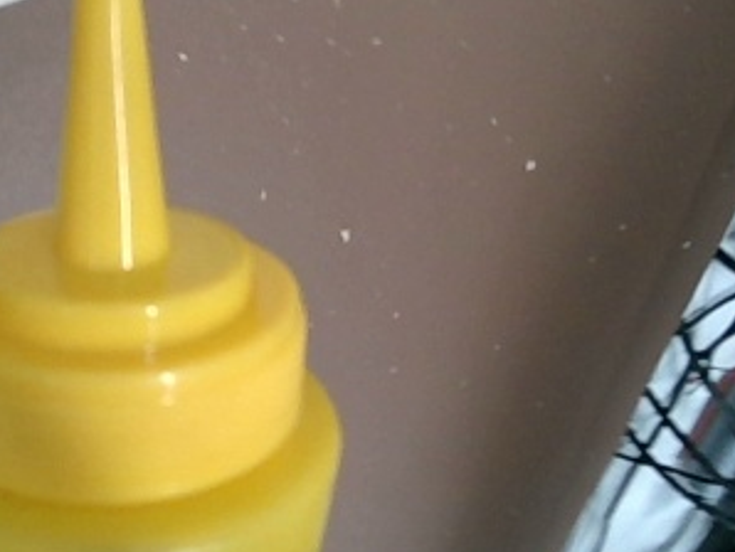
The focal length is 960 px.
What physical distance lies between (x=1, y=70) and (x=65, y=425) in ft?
0.727

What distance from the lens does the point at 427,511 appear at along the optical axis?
565 millimetres

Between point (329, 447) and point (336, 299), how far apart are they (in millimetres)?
315

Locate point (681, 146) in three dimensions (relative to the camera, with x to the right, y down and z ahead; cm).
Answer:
(14.4, -6.1, 47.0)

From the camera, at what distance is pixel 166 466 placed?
0.268 ft

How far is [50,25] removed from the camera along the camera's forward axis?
0.884 feet

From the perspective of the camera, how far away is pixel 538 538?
66.5 centimetres

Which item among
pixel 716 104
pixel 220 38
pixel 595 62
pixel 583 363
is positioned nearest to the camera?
pixel 220 38

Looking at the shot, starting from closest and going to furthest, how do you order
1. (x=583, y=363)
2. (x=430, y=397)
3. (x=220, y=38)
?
1. (x=220, y=38)
2. (x=430, y=397)
3. (x=583, y=363)

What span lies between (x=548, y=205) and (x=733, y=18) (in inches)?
4.33

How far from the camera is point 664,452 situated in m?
0.701

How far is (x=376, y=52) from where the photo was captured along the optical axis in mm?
341

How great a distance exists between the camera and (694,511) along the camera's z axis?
31.61 inches

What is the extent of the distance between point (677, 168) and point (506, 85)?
0.133 metres

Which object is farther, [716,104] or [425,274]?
[716,104]

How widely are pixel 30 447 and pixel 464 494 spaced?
1.689 ft

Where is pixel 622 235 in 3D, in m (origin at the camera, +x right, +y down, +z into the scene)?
(0.122, -0.020, 0.490)

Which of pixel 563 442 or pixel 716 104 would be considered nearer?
pixel 716 104

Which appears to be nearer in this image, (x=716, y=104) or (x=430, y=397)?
(x=716, y=104)

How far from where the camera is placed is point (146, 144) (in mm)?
86

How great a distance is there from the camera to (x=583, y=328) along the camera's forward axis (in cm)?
52.6

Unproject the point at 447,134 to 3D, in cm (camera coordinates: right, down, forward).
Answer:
(3.0, -5.6, 38.4)
